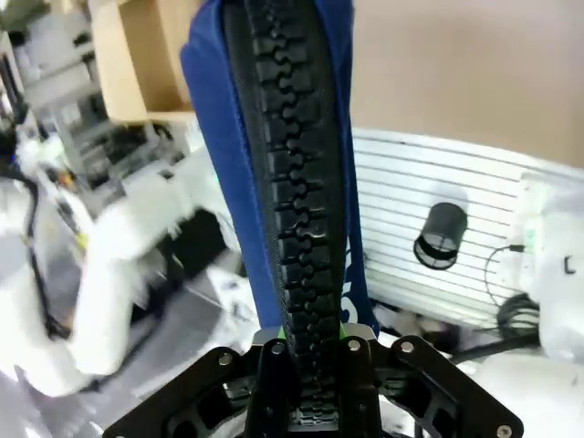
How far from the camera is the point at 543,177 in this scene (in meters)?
0.424

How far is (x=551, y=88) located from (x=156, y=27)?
616mm

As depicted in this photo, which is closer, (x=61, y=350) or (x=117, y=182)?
(x=61, y=350)

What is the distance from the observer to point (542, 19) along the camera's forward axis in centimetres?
21.8

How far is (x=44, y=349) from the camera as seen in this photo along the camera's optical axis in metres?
0.515

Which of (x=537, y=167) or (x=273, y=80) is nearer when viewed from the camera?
(x=273, y=80)

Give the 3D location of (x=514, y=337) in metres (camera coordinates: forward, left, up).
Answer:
(0.597, -0.494, -0.249)

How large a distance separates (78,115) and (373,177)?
247.6 cm

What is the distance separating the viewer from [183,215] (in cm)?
73.3

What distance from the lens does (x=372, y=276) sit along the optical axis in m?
0.789

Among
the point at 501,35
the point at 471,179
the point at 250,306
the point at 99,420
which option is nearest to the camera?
the point at 501,35

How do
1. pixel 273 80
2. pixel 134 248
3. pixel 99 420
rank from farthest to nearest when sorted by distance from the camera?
pixel 99 420
pixel 134 248
pixel 273 80

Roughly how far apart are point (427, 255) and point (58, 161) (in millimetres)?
2054

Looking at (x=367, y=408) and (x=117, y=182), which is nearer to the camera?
(x=367, y=408)

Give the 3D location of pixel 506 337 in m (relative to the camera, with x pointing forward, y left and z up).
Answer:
(0.617, -0.488, -0.254)

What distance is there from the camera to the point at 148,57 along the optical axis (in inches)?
19.99

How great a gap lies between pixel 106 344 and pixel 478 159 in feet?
2.529

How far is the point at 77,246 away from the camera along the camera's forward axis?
2206mm

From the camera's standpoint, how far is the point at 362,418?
0.077m

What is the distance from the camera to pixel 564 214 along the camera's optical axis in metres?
0.402

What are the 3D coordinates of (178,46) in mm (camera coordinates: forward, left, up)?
(518, 206, 324)

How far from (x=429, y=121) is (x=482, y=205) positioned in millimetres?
250

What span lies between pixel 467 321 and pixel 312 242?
2.505 feet
